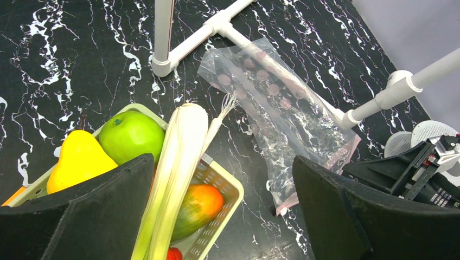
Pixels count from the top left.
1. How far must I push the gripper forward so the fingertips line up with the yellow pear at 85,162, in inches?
2.0 inches.
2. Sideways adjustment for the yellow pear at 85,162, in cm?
Left 14.6 centimetres.
